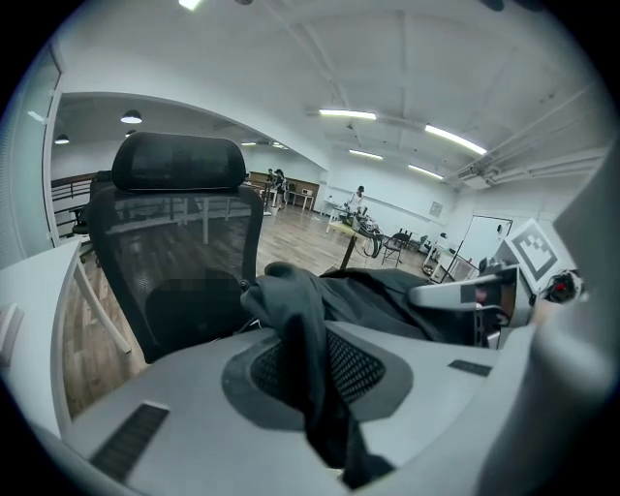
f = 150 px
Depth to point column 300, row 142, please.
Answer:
It's 3856 mm away.
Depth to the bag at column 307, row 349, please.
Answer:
It's 85 mm away.
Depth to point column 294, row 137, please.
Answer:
It's 3568 mm away.
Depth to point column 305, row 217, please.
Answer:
It's 5062 mm away.
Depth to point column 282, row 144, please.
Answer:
It's 3468 mm away.
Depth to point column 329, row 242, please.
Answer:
It's 3289 mm away.
